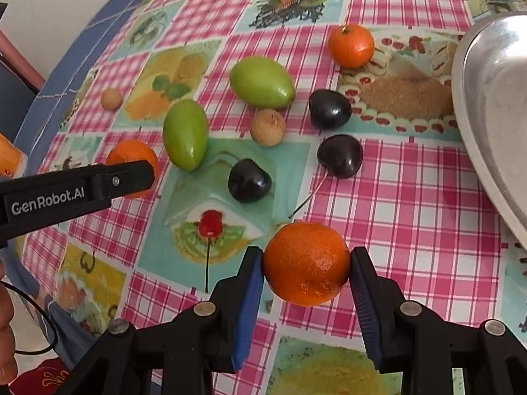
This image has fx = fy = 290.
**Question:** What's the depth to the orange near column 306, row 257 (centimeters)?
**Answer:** It's roughly 10.5 centimeters from the lens.

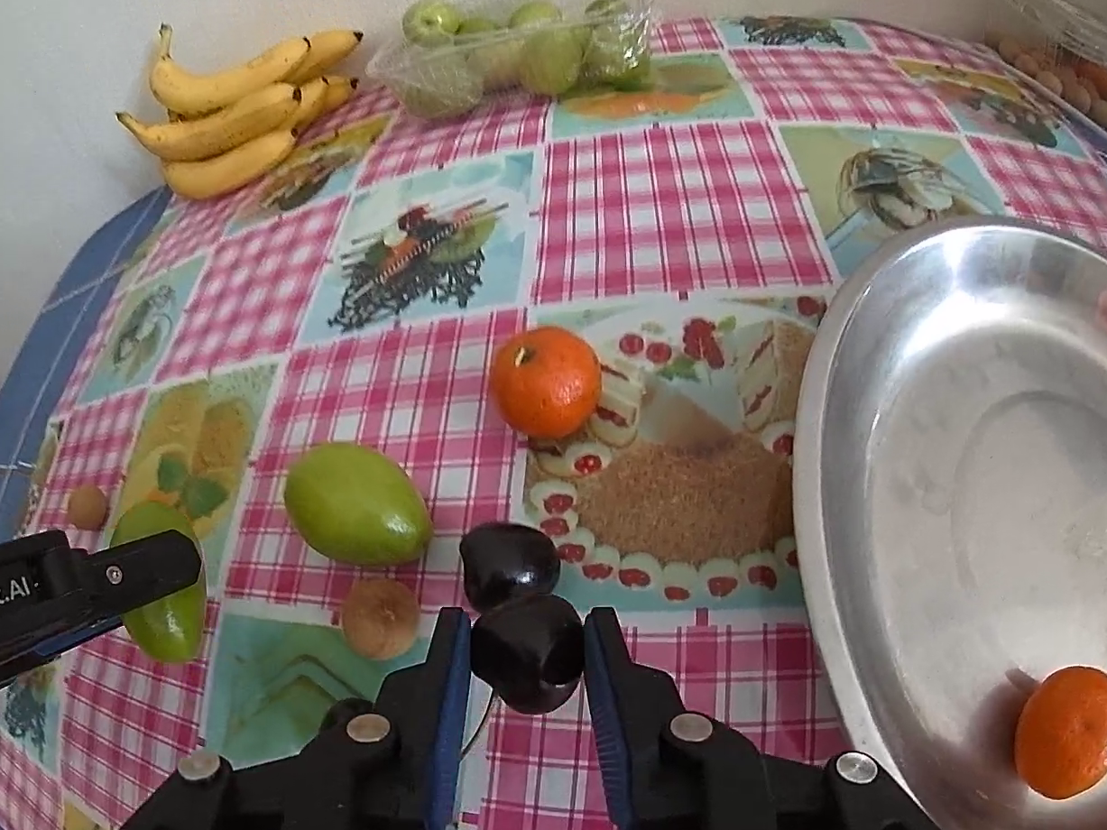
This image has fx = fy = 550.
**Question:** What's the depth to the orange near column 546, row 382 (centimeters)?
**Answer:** It's roughly 16.3 centimeters from the lens.

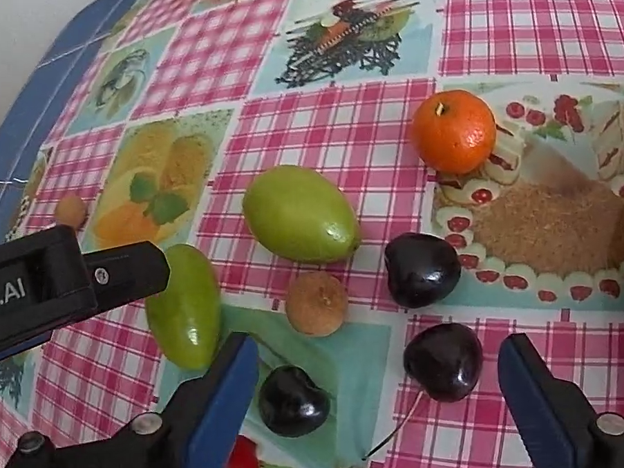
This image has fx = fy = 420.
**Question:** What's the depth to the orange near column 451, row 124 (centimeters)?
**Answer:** It's roughly 16.1 centimeters from the lens.

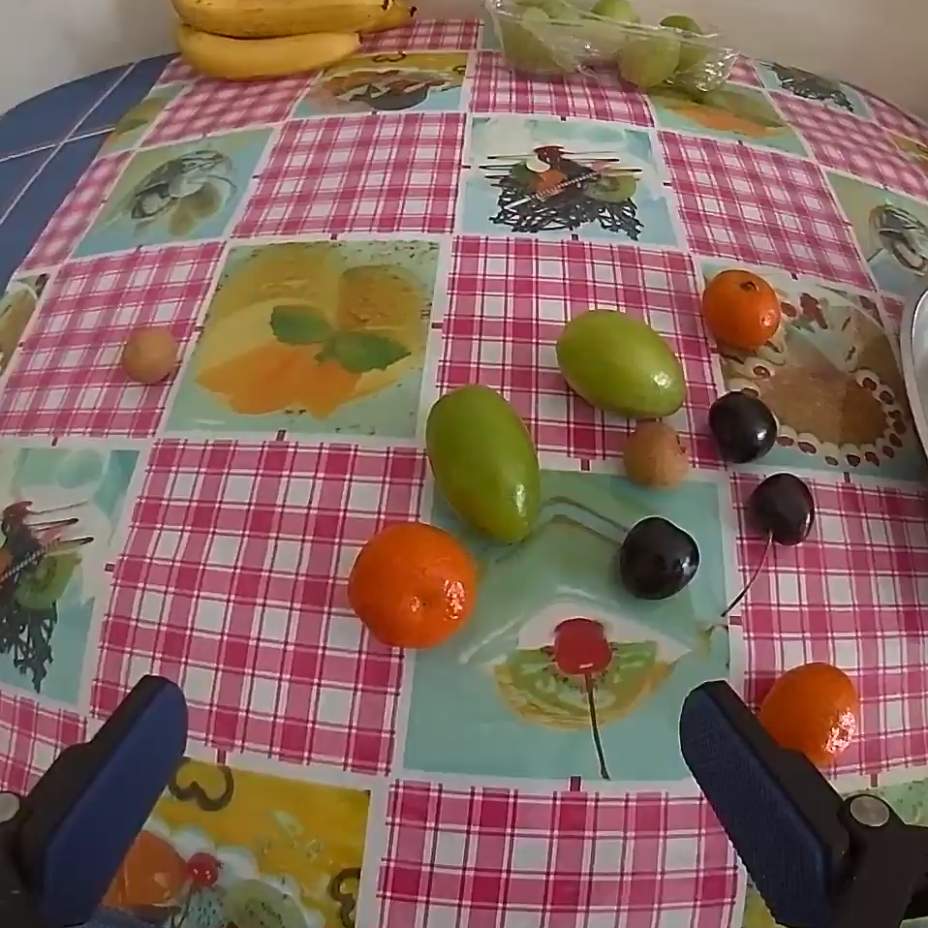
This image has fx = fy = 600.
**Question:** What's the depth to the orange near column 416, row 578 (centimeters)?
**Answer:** It's roughly 17.6 centimeters from the lens.

